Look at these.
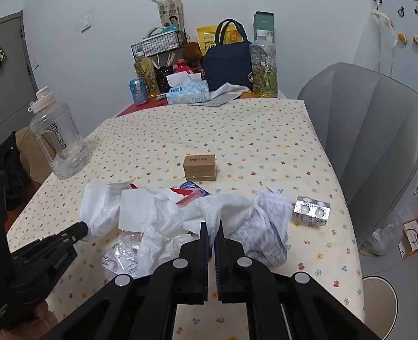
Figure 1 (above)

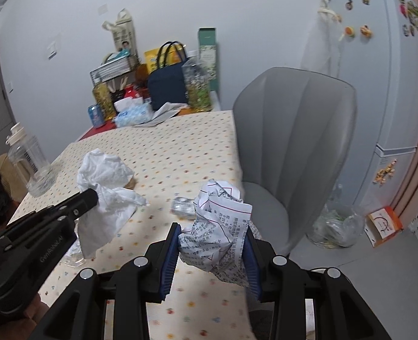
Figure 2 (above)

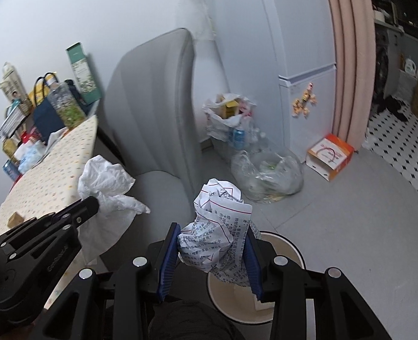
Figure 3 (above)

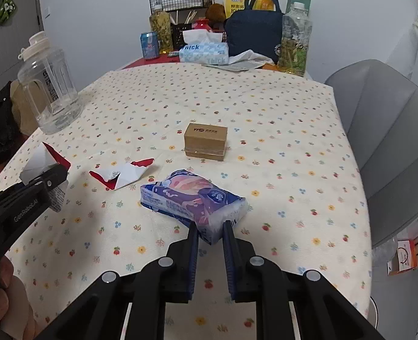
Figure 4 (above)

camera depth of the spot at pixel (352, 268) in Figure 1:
0.138 meters
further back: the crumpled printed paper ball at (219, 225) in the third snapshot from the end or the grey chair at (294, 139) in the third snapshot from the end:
the grey chair
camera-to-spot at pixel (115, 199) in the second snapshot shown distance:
0.176 meters
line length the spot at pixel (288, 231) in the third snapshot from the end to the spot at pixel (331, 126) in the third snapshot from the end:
0.352 meters
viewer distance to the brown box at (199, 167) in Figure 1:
0.270 meters
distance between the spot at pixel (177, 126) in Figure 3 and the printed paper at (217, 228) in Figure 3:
0.274 meters
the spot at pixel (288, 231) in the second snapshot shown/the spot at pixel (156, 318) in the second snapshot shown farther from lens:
the spot at pixel (288, 231) in the second snapshot shown
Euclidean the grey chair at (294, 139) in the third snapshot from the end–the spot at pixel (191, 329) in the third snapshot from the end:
0.567 meters
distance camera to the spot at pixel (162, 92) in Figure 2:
0.693 meters
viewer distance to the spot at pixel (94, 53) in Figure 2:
0.818 meters
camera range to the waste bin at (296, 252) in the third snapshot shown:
0.383 meters
